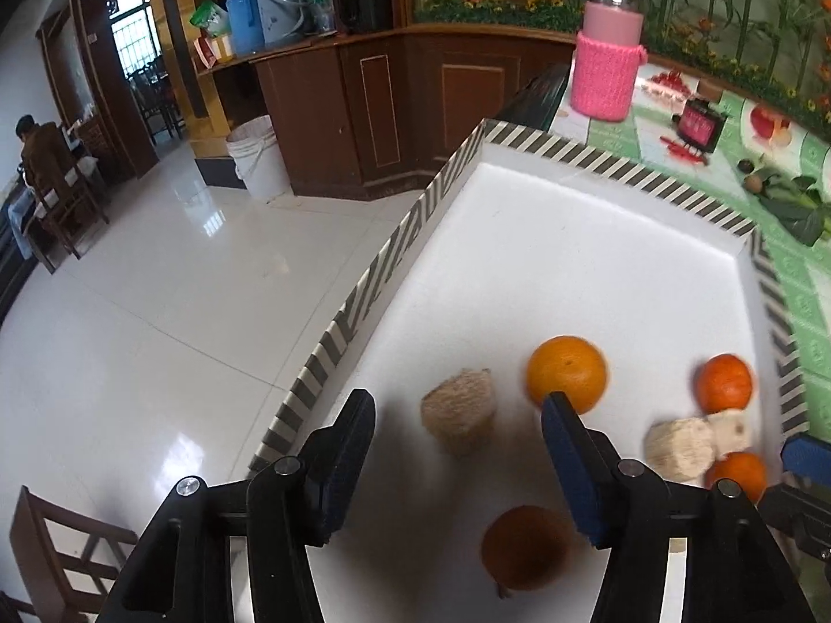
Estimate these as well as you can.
Width of the rough beige chunk please.
=> approximately 1.1 inches
Pick the farther one: the shaded orange or the rough beige chunk.
=> the rough beige chunk
Tell me how far into the scene the tray sits, measured from the camera.
=> approximately 8.2 inches
Quick check: how far is the rough beige chunk @ (x=459, y=414) from the tray @ (x=576, y=238)?
=> approximately 5.5 inches
